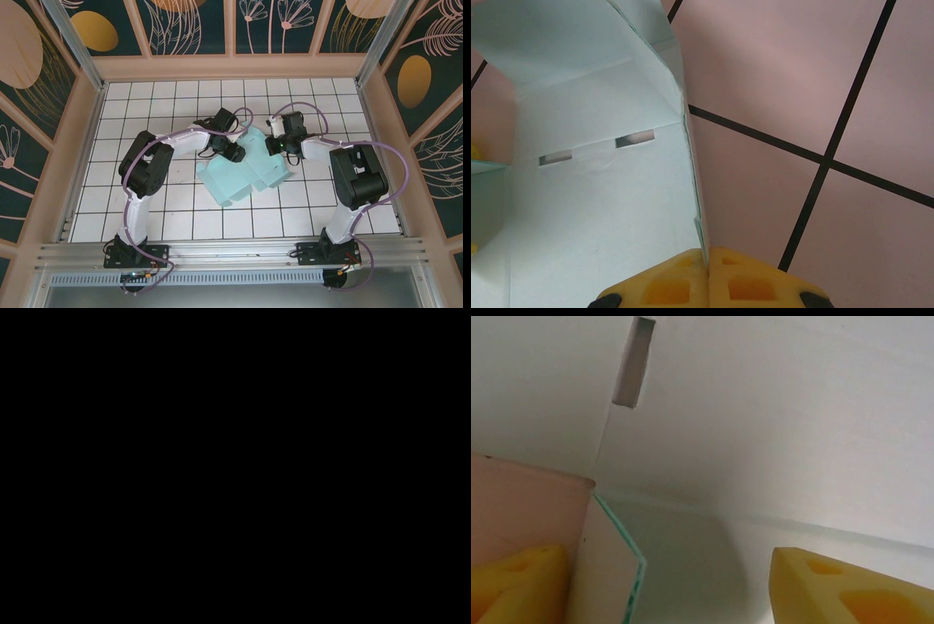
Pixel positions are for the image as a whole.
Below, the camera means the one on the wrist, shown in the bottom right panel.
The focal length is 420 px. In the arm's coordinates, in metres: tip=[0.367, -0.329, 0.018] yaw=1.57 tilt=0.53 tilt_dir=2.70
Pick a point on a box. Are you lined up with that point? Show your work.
Box: pixel (804, 367)
Where the gripper would land: (662, 556)
Gap right in the picture ≈ 0.037 m
Gap up in the picture ≈ 0.046 m
Picture right, in the arm's axes = (cos(yaw), sin(yaw)) = (cos(1.57), sin(1.57)) = (0.001, 1.000)
Picture up, in the arm's axes = (-sin(yaw), cos(yaw)) = (-1.000, 0.001)
Move = gap right × picture right + gap up × picture up = 0.037 × (0.001, 1.000) + 0.046 × (-1.000, 0.001) = (-0.046, 0.037) m
Target = tip + move = (0.367, -0.329) + (-0.046, 0.037) = (0.321, -0.292) m
Distance to move = √((-0.046)² + 0.037²) = 0.059 m
Lined up (within 0.02 m)? 0.059 ≥ 0.02, so no
